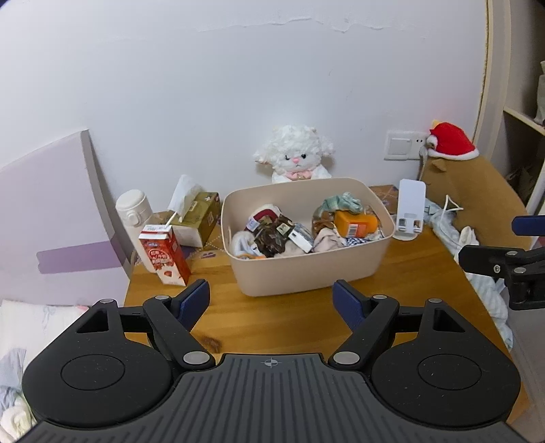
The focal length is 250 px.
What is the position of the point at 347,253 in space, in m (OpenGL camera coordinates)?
(0.114, -0.040, -0.394)

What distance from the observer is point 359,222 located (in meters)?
0.462

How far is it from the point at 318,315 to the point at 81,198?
0.626 m

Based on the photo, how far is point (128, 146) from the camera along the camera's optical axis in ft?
1.816

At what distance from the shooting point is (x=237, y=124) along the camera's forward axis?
1.891 feet

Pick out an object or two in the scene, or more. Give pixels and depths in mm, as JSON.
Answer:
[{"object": "desk", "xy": [408, 272], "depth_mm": 493}, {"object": "white fluffy lamb plush", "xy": [296, 155], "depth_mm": 538}, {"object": "orange bottle", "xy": [356, 223], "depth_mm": 460}, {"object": "green checked scrunchie", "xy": [342, 201], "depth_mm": 475}, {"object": "white phone stand", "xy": [410, 211], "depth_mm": 534}, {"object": "white flask", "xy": [131, 208], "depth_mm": 400}]

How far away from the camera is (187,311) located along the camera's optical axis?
0.103 metres

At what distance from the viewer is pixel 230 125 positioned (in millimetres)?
578

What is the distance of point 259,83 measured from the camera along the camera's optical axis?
51.9 centimetres

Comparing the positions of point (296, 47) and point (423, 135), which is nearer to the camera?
point (296, 47)

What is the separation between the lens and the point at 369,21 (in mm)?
408

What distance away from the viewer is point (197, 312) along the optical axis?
0.370 feet

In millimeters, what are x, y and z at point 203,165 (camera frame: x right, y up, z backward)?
(-189, 163, -634)

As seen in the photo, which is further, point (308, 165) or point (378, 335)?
point (308, 165)

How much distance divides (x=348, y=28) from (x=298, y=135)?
0.972 feet

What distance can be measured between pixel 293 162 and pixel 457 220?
0.516 meters

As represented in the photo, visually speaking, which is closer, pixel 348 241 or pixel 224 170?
pixel 348 241

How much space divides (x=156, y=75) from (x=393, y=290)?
2.308 feet
